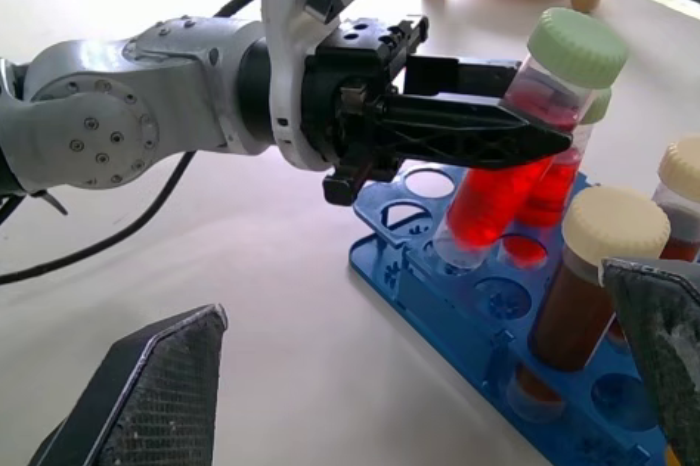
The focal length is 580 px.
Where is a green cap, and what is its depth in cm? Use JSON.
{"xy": [576, 43], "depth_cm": 20.4}
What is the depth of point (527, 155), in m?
0.224
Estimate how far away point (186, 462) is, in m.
0.080
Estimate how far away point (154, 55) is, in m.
0.239
